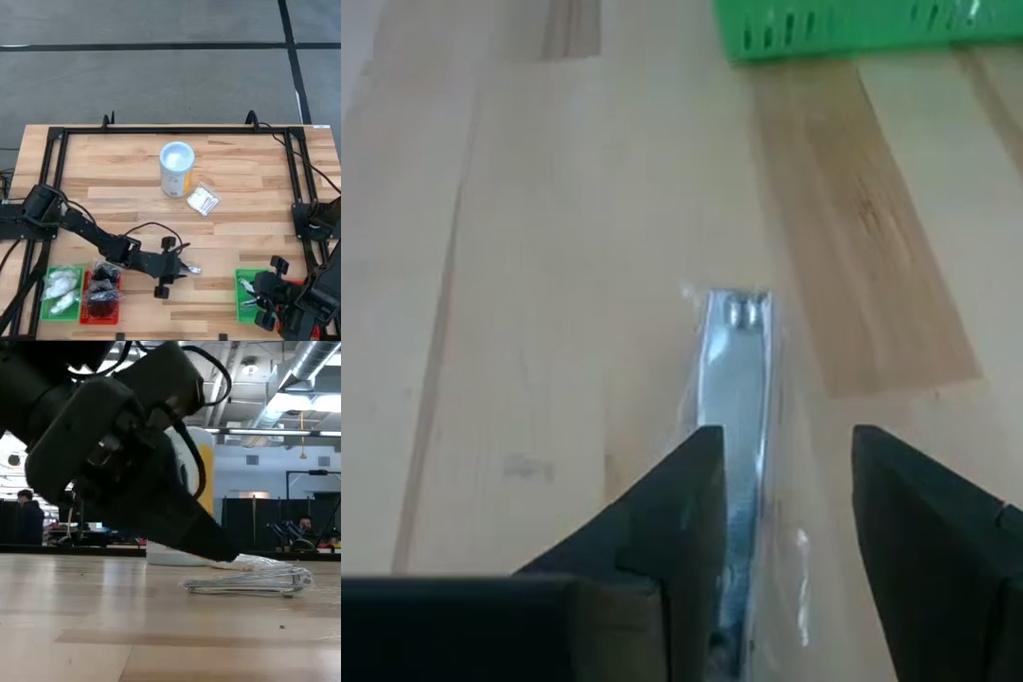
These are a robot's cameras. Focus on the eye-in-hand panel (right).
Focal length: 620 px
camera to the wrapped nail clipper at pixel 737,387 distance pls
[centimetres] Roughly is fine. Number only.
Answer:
13
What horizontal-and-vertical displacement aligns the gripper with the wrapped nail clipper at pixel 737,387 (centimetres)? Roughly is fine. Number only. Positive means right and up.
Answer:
-1, 0
